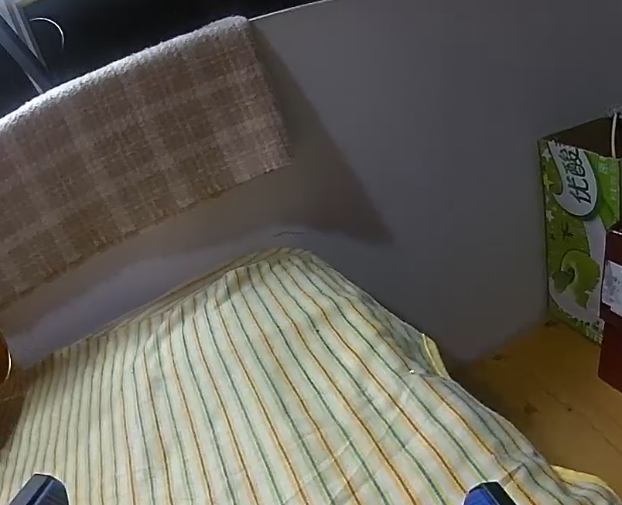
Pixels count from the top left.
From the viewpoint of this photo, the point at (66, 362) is 327 millimetres away.
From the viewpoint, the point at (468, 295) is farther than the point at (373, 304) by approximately 235 millimetres.
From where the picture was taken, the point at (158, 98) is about 332 millimetres away.
